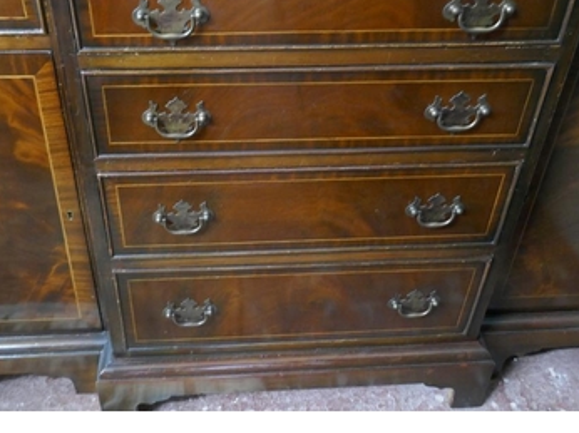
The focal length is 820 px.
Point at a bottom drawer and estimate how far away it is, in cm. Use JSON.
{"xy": [302, 306], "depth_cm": 116.3}
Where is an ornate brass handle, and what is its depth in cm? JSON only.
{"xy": [171, 17], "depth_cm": 90.7}
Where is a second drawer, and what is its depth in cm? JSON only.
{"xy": [313, 111], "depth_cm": 98.4}
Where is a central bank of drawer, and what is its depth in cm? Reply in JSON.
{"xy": [323, 7], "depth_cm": 91.3}
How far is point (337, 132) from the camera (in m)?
1.00
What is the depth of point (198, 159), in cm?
101.0
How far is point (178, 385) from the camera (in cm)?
120.8
